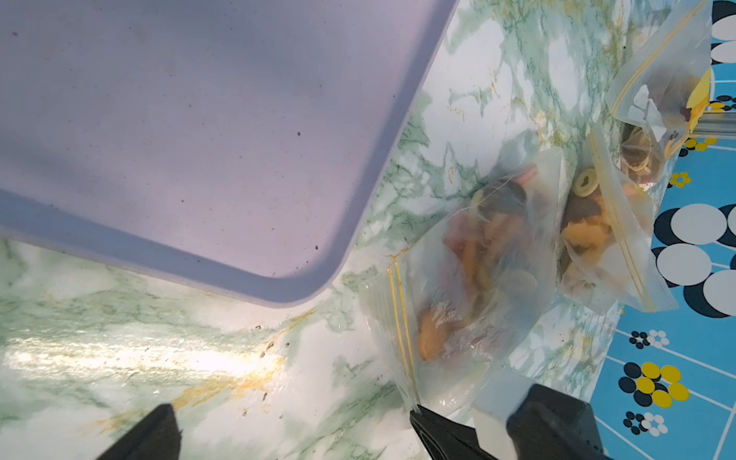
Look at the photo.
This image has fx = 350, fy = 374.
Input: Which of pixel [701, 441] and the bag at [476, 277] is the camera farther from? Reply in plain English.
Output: Of pixel [701, 441] and the bag at [476, 277], the one with the larger depth is pixel [701, 441].
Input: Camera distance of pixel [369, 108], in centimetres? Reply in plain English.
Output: The z-distance from the camera to pixel [369, 108] is 19.8 cm.
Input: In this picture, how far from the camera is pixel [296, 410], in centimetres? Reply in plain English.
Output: Pixel [296, 410] has a depth from the camera of 21.8 cm.
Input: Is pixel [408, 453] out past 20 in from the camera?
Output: No
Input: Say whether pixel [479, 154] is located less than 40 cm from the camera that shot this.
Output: Yes
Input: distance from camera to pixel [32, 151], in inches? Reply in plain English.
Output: The estimated depth of pixel [32, 151] from the camera is 4.4 in.
